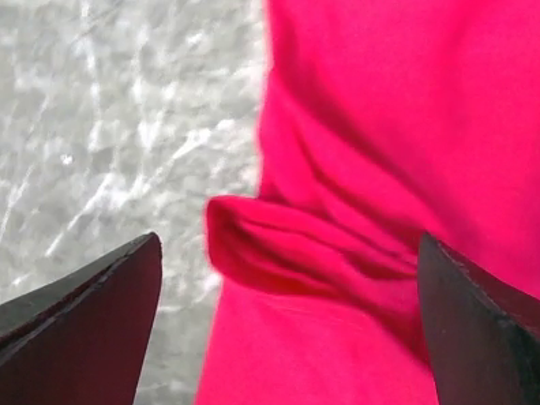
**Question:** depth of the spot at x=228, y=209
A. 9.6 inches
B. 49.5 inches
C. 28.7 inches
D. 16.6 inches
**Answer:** A

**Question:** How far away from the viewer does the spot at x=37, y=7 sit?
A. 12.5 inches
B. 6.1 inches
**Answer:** A

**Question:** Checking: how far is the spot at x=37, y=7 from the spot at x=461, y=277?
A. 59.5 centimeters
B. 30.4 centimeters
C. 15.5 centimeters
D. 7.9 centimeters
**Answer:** B

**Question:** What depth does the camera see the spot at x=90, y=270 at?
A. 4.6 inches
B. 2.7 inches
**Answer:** A

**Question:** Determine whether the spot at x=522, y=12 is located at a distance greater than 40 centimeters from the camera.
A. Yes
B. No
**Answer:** B

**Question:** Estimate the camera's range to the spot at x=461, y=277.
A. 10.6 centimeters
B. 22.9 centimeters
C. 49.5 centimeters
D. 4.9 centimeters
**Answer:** A

